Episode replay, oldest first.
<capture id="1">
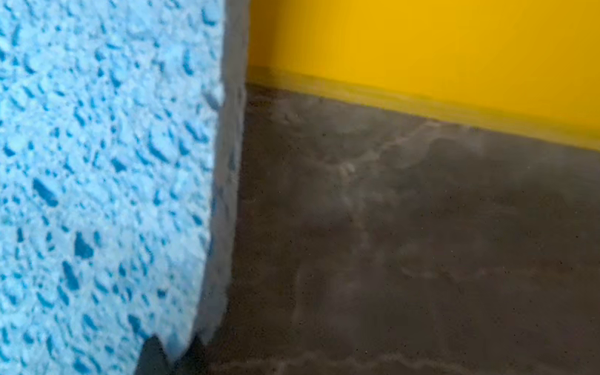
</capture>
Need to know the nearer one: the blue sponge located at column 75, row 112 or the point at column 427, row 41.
the blue sponge located at column 75, row 112
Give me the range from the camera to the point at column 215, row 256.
9.3 centimeters
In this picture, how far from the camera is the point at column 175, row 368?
8.9 centimeters
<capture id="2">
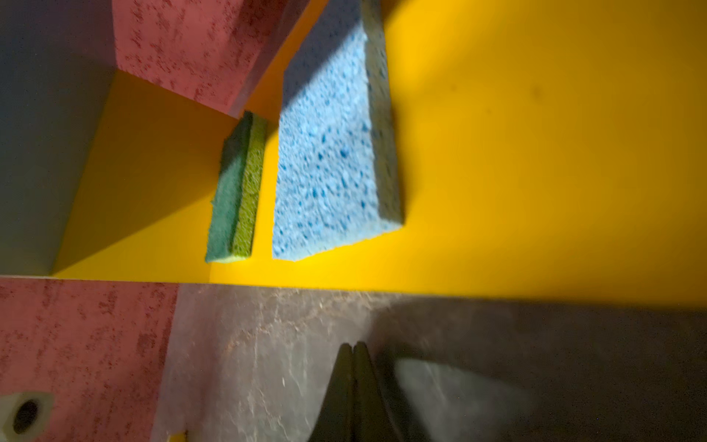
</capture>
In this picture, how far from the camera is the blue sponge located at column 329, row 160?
10.0 centimeters
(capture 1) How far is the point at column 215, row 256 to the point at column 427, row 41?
6.4 centimeters
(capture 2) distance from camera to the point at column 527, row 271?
5.5 centimeters
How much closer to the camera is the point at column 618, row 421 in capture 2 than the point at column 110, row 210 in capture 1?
4.1 centimeters
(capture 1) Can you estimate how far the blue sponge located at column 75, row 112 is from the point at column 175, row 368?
4.6 centimeters
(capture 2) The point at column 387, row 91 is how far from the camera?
9.8 centimeters
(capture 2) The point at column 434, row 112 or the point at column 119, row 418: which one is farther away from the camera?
the point at column 119, row 418
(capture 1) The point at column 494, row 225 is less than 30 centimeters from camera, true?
yes
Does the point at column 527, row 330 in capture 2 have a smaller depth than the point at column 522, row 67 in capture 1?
yes
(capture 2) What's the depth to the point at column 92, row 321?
48.0 centimeters
